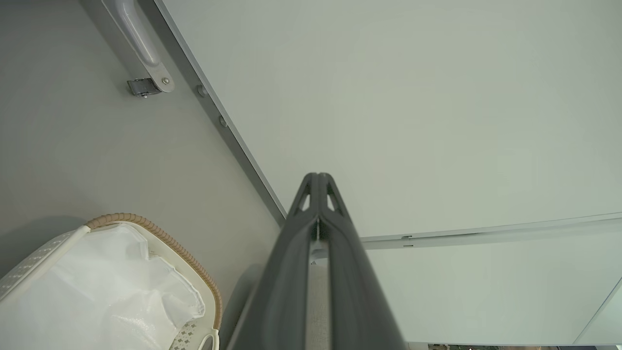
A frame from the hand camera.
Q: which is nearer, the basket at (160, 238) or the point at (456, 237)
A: That would be the basket at (160, 238).
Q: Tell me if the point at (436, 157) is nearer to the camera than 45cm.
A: No.
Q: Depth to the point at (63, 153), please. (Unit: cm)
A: I'd say 37.4cm.
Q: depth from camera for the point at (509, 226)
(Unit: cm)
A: 73.9cm, roughly.
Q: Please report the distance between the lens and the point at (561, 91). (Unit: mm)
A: The point at (561, 91) sits about 469mm away.
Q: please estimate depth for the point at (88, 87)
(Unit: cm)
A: Around 42.5cm.
